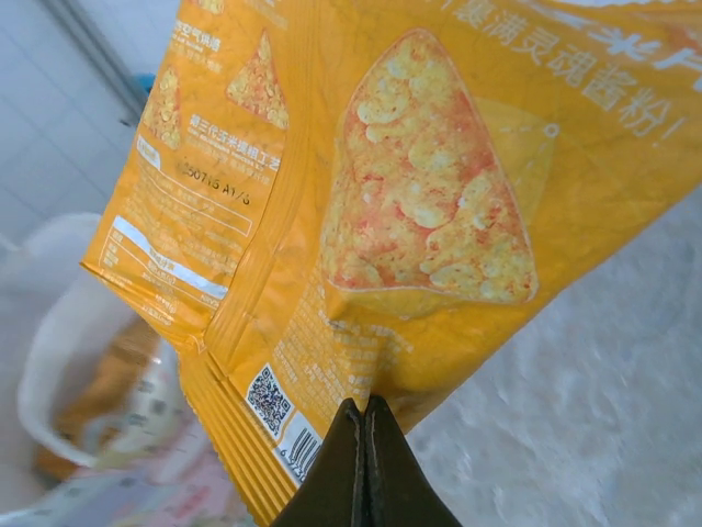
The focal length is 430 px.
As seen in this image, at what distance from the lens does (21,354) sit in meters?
0.337

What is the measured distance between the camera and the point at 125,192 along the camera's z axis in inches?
5.11

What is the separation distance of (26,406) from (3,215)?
394 millimetres

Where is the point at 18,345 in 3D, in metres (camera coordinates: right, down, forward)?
(-0.266, 0.064, 0.335)

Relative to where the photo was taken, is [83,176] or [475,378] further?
[83,176]

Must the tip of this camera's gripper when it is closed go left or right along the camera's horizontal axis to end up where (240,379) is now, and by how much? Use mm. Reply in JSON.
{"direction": "left", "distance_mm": 34}

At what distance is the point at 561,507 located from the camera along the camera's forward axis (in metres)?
0.353

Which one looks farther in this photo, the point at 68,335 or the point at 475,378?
the point at 475,378

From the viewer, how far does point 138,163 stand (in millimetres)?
125

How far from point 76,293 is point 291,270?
1.130 ft

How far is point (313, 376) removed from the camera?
0.343ft

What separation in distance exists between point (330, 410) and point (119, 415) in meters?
0.280

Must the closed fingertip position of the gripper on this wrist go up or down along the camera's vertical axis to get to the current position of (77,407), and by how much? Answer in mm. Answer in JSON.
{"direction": "down", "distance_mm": 76}

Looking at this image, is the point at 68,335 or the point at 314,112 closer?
the point at 314,112

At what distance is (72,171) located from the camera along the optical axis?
0.665 meters

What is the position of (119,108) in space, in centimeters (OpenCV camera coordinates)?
(-39.8, -26.3, 71.7)

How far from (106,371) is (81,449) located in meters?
0.063

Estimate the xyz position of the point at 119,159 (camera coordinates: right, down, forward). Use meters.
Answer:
(-0.406, -0.179, 0.732)

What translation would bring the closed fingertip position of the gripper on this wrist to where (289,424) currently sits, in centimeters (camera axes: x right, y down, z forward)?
(-1.9, 0.6, 1.5)

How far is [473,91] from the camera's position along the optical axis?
3.08 inches

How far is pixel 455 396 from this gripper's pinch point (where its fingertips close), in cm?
36.4

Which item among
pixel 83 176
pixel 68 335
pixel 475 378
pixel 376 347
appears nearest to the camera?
pixel 376 347

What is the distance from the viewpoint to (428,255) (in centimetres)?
8.3

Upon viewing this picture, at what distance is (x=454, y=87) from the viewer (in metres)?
0.079

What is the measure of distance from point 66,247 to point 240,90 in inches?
12.58

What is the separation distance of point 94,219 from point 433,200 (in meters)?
0.334

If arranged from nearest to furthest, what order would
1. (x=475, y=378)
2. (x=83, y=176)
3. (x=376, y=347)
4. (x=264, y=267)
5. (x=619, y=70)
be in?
(x=619, y=70), (x=376, y=347), (x=264, y=267), (x=475, y=378), (x=83, y=176)
